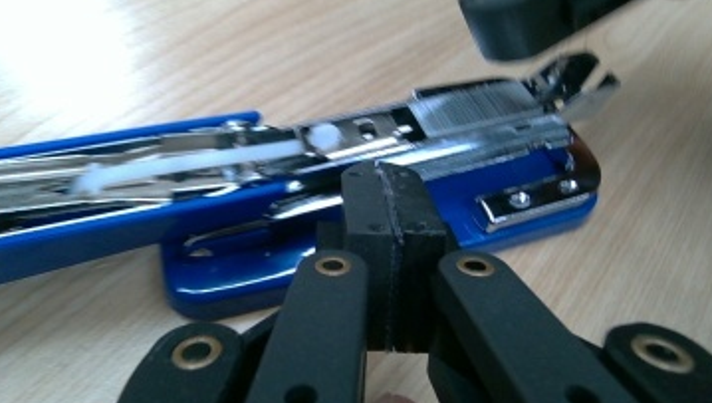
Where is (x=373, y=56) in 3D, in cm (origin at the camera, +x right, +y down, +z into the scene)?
(0.7, -6.0, 17.9)

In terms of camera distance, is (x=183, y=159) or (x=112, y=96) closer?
(x=183, y=159)

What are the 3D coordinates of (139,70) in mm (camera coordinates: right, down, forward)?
(-80, -49, 154)

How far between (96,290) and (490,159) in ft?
0.359

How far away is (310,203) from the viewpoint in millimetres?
103

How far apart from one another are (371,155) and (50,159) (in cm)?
7.2

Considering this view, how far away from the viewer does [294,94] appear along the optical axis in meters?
0.159

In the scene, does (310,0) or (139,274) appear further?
(310,0)

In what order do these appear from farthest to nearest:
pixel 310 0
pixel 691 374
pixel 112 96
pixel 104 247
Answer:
1. pixel 310 0
2. pixel 112 96
3. pixel 104 247
4. pixel 691 374

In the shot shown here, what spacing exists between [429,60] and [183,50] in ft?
0.328

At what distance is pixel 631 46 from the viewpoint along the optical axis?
21.1cm

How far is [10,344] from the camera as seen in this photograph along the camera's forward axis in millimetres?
97

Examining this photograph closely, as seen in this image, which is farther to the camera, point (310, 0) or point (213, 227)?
point (310, 0)

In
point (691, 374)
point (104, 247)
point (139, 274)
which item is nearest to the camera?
point (691, 374)

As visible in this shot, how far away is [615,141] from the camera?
17.1cm

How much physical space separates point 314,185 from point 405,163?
0.024m

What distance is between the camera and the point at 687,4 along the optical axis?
0.791 feet

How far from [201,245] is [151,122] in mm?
63

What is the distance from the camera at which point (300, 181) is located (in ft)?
0.328

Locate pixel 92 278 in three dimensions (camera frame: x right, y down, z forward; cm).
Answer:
(-6.9, 2.0, 10.9)

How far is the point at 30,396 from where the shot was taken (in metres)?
0.093

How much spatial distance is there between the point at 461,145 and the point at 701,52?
182 mm

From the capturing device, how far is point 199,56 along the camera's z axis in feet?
0.534
